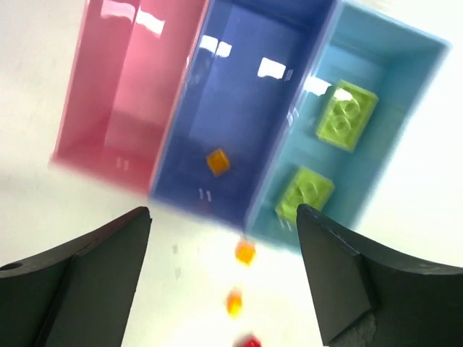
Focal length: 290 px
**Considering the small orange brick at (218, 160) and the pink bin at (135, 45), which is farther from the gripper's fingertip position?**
pink bin

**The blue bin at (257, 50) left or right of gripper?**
right

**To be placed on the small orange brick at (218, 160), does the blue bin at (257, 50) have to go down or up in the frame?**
down

